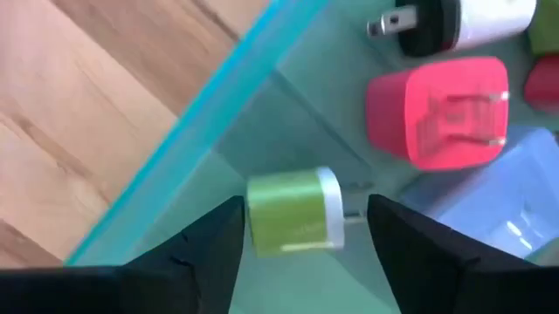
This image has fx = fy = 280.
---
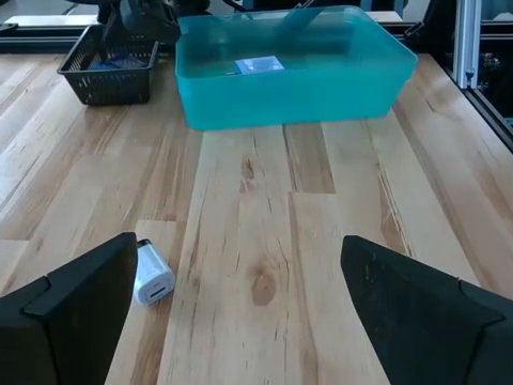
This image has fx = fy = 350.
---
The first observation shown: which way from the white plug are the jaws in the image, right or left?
left

